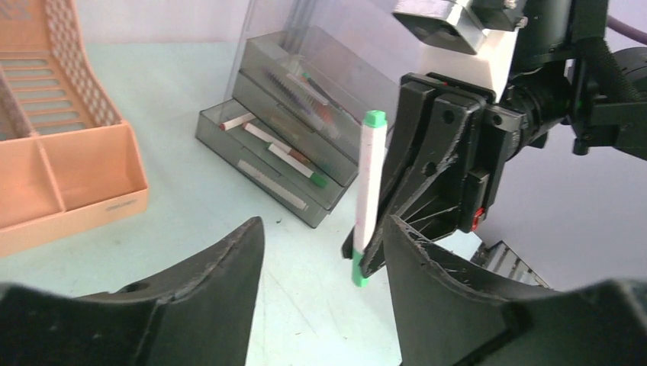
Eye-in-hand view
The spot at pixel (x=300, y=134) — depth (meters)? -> approx. 0.496 meters
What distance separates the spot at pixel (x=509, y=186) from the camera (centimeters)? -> approx. 65.8 centimeters
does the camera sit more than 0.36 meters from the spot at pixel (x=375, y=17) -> yes
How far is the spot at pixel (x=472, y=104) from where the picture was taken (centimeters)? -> approx. 18.1 centimeters
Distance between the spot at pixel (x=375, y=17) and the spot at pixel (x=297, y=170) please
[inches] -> approx. 16.3 inches
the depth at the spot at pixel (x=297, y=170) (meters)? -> approx. 0.557 meters
